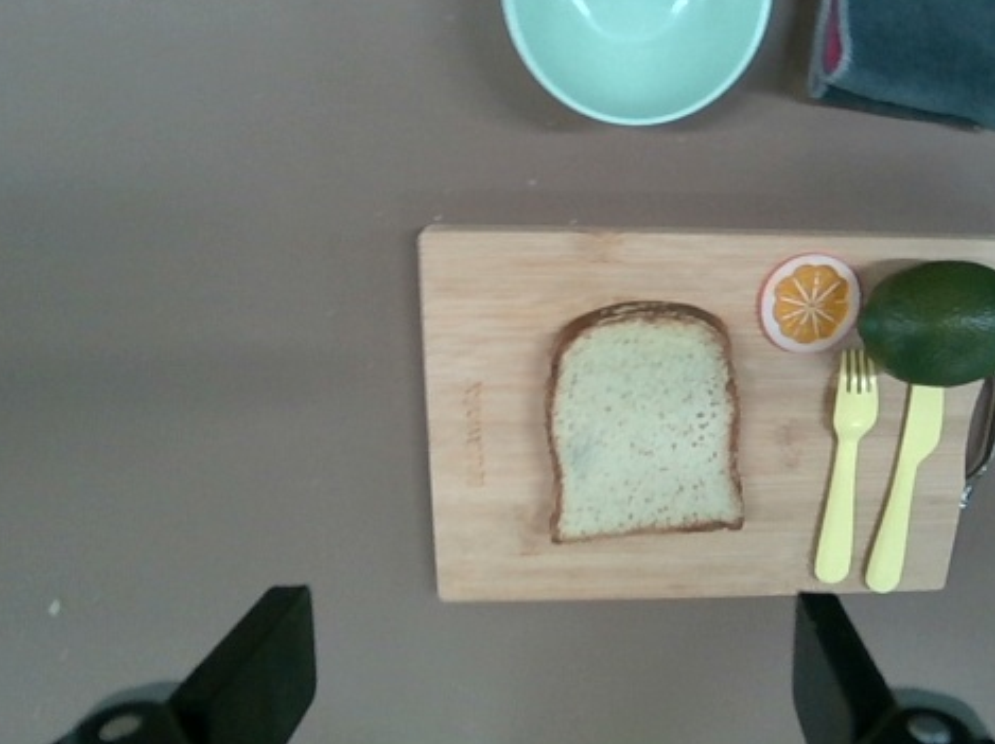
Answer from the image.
**Question:** In the wrist camera image, what side-to-side and up-down translation aligns the tool tip with the dark brown crust (millimetres)? Roughly is fine.
**Answer:** Right by 17 millimeters, then up by 28 millimeters.

**Question:** What planar move lines the claw up with the wooden cutting board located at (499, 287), no forward motion (millimetres)? Roughly is fine.
**Answer:** Left by 50 millimeters, then up by 41 millimeters.

**Question:** how far are the fingertips from the orange slice (millimetres)? Roughly is fine.
**Answer:** 324 millimeters.

**Question:** How far must I push the gripper forward so the fingertips line up with the wooden cutting board (millimetres)? Roughly is fine.
**Answer:** 293 millimeters.

